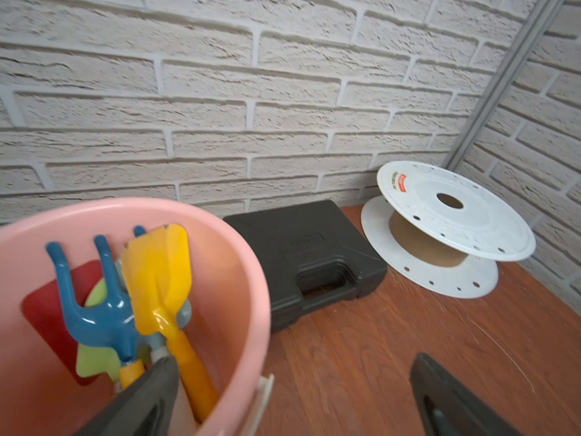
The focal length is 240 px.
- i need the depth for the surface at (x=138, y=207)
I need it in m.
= 0.233
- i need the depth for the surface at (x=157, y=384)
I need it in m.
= 0.079
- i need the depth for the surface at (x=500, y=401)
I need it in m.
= 0.323
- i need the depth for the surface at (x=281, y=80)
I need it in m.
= 0.408
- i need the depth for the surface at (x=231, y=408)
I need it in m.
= 0.128
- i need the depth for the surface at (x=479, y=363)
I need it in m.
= 0.355
